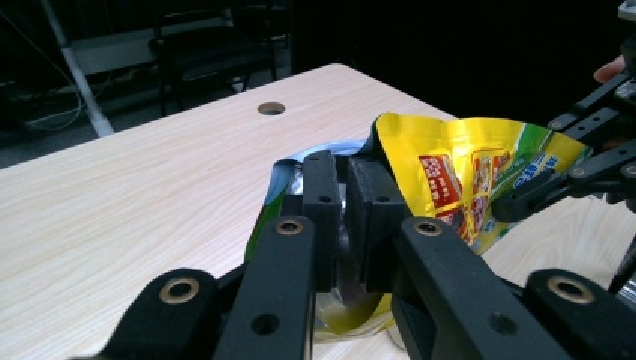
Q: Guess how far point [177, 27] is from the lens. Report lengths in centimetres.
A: 145.2 cm.
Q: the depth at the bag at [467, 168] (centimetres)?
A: 17.1 cm.
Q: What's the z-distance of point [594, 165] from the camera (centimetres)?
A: 19.2 cm.
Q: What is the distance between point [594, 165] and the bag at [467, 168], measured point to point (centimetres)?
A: 8.9 cm.
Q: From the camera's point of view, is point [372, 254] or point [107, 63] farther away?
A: Point [107, 63].
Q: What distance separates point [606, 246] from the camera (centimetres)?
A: 39.2 cm.
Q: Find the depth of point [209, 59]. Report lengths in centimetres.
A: 119.9 cm.
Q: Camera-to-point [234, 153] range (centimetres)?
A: 48.5 cm.
